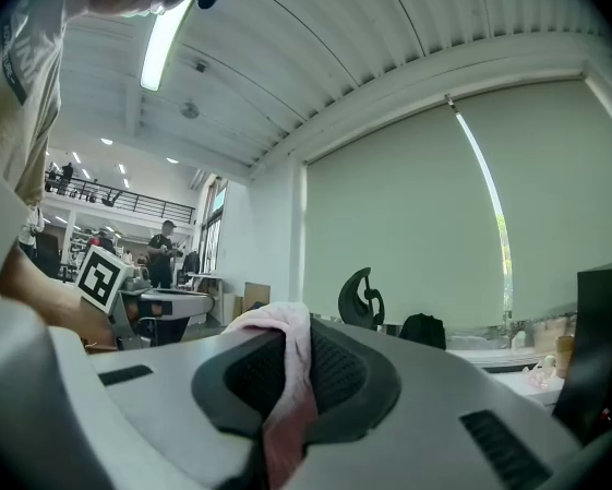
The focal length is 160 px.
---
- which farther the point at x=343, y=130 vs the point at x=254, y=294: point at x=254, y=294
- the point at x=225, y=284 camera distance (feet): 9.6
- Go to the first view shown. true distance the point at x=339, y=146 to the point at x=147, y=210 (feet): 25.7
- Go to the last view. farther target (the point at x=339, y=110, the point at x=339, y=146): point at x=339, y=146
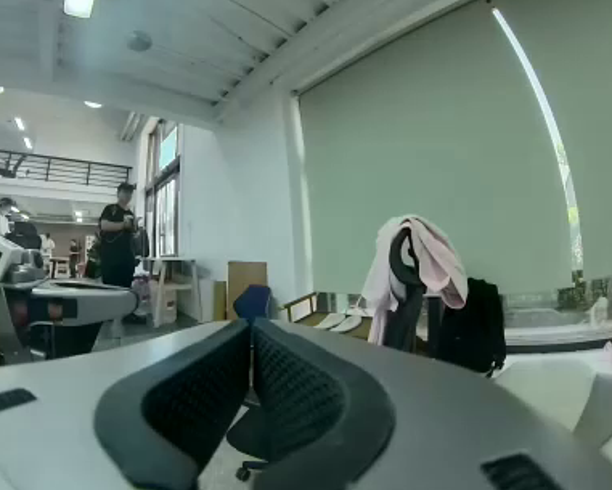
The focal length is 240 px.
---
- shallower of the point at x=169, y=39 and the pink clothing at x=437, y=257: pink clothing at x=437, y=257
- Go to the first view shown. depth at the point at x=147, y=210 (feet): 17.0
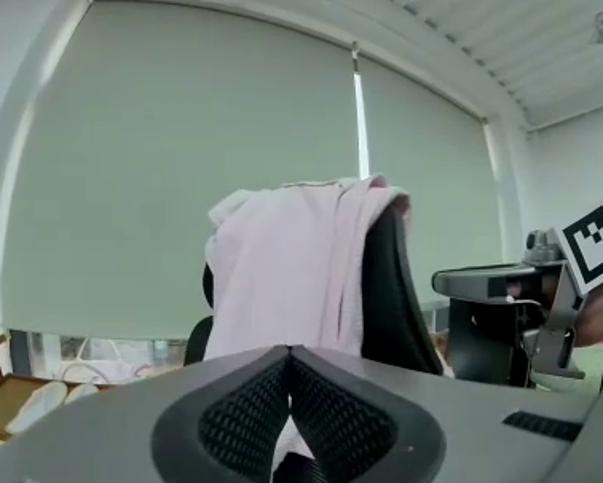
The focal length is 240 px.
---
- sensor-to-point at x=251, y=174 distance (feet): 3.6
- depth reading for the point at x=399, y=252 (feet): 0.6
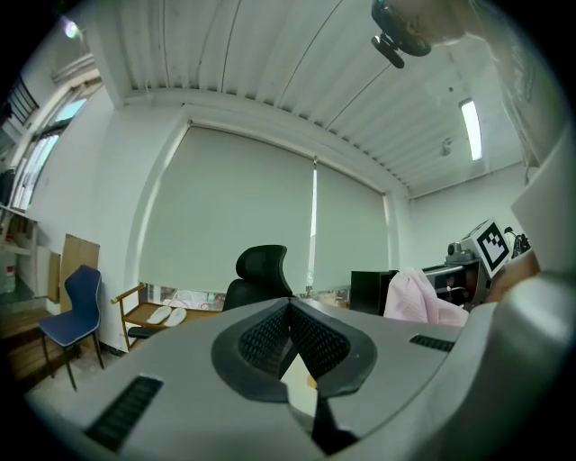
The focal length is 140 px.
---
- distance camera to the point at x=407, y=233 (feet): 7.9
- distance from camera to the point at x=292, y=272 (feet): 4.8
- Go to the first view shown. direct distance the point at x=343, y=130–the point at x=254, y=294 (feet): 7.5
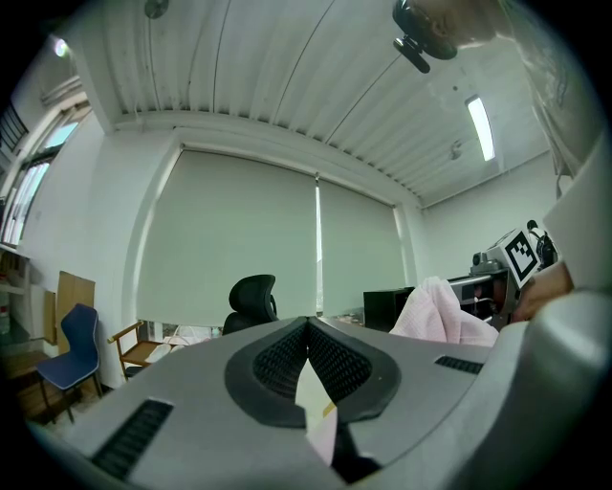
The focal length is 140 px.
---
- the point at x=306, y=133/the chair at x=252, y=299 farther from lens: point at x=306, y=133
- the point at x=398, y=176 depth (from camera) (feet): 7.6
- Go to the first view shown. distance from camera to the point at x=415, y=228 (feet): 3.8
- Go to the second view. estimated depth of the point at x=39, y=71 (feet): 3.3
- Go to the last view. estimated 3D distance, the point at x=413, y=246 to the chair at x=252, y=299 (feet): 9.4
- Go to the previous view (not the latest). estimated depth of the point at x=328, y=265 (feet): 5.5
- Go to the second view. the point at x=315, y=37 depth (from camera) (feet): 5.2
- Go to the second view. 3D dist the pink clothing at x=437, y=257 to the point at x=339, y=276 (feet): 4.2
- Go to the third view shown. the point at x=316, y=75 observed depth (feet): 4.3
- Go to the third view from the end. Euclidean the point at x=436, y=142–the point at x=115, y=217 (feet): 7.1
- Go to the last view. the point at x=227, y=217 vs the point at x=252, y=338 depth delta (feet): 4.1
